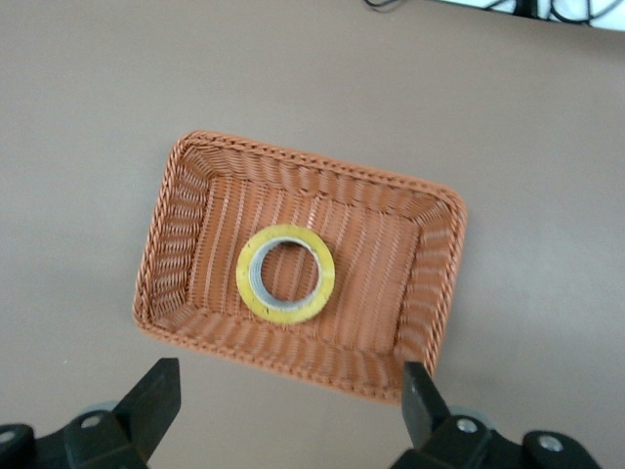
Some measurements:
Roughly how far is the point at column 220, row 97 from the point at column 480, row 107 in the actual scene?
Approx. 0.341 metres
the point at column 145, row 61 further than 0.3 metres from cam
Yes
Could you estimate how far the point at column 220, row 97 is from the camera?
Approx. 0.503 metres
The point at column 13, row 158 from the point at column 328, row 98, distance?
Approx. 0.438 metres
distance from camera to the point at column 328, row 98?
Approx. 0.495 metres
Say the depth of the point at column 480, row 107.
Approx. 0.483 metres
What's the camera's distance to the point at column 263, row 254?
Approx. 0.459 metres
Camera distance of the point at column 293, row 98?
Approx. 0.498 metres
